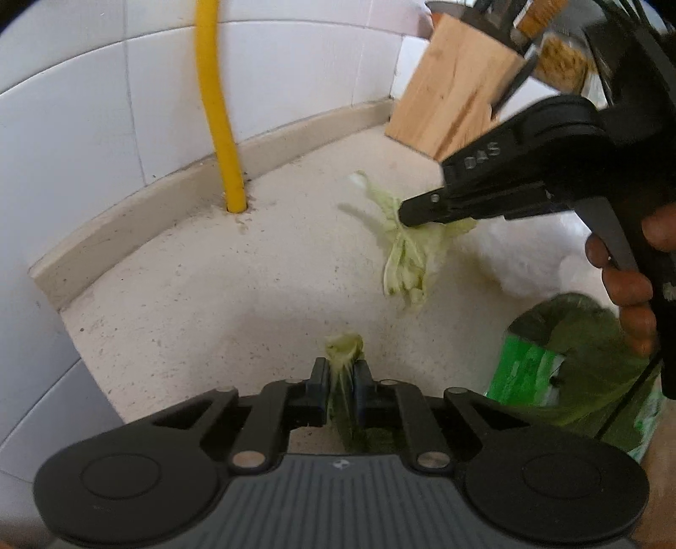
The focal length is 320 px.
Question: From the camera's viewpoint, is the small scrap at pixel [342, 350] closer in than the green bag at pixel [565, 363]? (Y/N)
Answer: Y

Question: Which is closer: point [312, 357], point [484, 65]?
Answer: point [312, 357]

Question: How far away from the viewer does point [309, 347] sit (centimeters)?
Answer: ~18.8cm

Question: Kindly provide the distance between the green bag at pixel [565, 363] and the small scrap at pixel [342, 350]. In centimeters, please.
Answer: ~14.8cm

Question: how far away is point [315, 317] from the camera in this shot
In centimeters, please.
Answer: ~20.4cm

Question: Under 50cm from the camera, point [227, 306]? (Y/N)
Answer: Y

